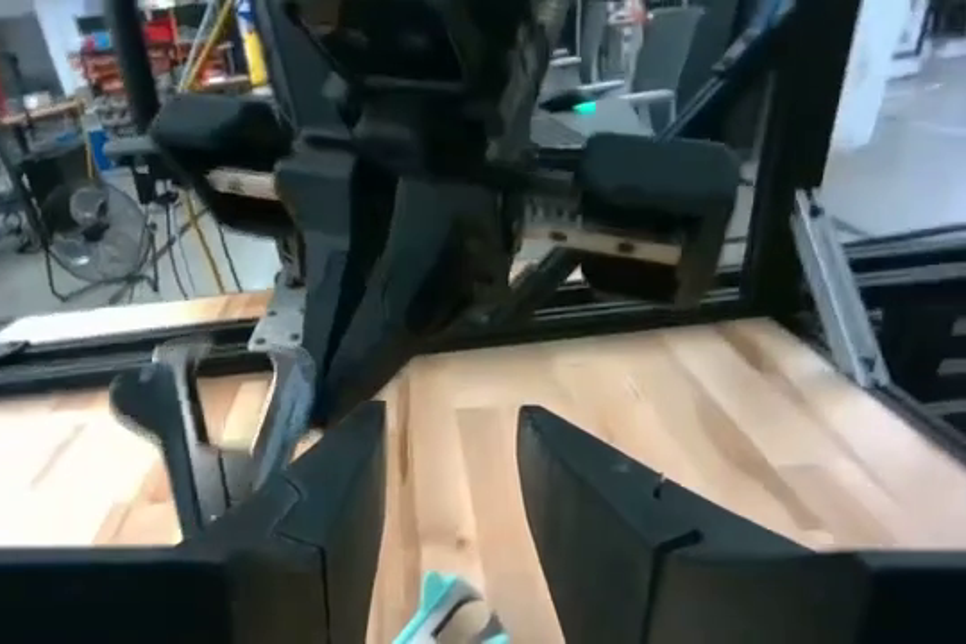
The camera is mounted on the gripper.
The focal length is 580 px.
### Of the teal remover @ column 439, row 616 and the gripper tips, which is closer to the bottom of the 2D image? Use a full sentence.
The teal remover @ column 439, row 616 is nearer the bottom of the 2D image than the gripper tips.

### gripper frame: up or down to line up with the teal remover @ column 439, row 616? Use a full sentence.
In the gripper frame, the vertical direction toward the teal remover @ column 439, row 616 is down.

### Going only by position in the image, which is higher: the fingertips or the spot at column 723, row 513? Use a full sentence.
In the image, the fingertips appear higher than the spot at column 723, row 513.

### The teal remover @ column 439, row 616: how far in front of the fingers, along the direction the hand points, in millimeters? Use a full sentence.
Projected onto the approach axis, the distance from the fingertips to the teal remover @ column 439, row 616 comes to 110 millimetres.

